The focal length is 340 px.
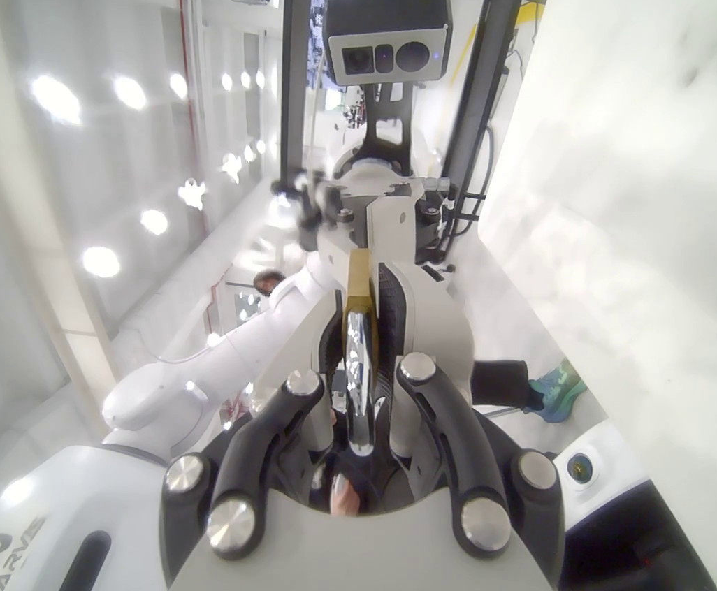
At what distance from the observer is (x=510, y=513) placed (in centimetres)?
6.6

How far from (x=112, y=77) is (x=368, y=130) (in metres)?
4.647

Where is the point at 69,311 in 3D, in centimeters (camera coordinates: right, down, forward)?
(-258.3, 14.3, 293.9)

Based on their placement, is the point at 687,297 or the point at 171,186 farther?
the point at 171,186

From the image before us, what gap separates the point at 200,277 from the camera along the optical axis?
4.882m

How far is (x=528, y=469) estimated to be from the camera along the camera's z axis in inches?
2.77

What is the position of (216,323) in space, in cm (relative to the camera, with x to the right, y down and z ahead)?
(-219.2, 44.5, 516.8)

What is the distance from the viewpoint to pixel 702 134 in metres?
0.185

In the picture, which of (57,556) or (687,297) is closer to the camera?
(687,297)

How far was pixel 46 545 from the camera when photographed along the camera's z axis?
0.845ft

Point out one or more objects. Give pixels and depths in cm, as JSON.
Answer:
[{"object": "brass lock", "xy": [360, 276], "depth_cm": 11.5}]

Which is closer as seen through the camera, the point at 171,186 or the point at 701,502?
the point at 701,502

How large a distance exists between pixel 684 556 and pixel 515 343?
1.188 m

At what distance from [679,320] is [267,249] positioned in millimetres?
5707

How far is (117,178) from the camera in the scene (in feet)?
11.998

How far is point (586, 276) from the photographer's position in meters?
0.283

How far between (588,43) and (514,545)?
1.389ft

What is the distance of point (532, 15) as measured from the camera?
1.774 meters
